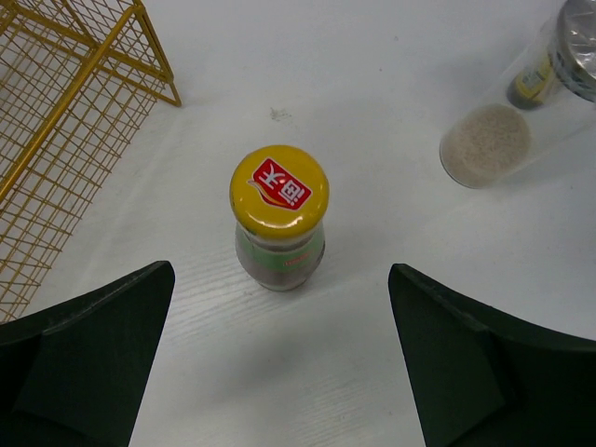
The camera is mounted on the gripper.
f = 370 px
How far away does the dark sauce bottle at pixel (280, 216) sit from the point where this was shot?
11.5 cm
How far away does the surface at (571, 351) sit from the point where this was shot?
5.4 cm
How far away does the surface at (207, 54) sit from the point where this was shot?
33.6 cm
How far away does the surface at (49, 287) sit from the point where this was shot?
28.7 cm
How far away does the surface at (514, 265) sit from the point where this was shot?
30.4 cm
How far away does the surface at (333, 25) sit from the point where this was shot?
34.8 cm
